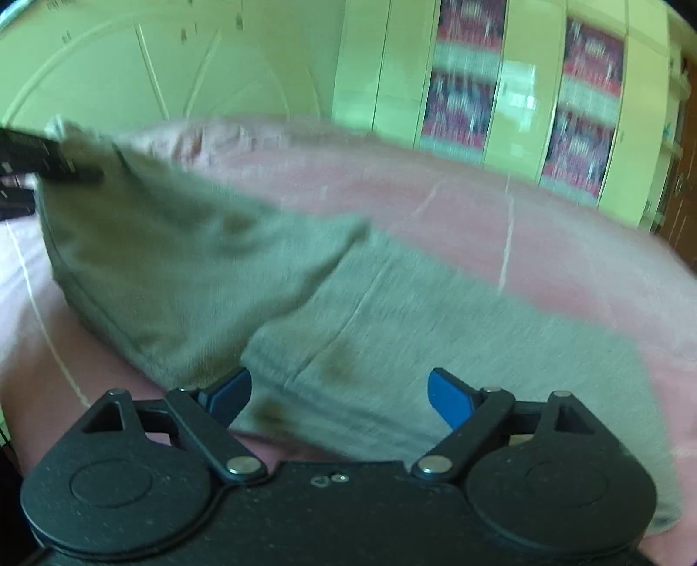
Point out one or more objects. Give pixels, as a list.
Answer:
- raised pants (183, 261)

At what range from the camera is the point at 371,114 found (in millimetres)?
1785

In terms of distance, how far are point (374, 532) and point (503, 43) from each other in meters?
2.06

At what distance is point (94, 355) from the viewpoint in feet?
0.55

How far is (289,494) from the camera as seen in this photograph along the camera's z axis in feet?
0.16

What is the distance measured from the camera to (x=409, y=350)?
0.21 m

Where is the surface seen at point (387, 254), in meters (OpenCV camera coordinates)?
(0.043, -0.041, 0.303)

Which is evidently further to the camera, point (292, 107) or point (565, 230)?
point (292, 107)

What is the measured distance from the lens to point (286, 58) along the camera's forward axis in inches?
49.21

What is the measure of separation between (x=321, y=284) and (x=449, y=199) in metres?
0.42

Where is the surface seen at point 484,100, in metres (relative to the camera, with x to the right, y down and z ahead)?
(0.794, -1.105, 1.456)

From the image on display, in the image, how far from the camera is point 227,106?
1089 millimetres

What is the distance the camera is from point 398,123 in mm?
1746

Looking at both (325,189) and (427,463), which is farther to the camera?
(325,189)

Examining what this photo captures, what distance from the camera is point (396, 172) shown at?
68.9 cm

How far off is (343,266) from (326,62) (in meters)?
1.88

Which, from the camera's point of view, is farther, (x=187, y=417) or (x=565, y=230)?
(x=565, y=230)

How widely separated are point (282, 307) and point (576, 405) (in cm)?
18.9
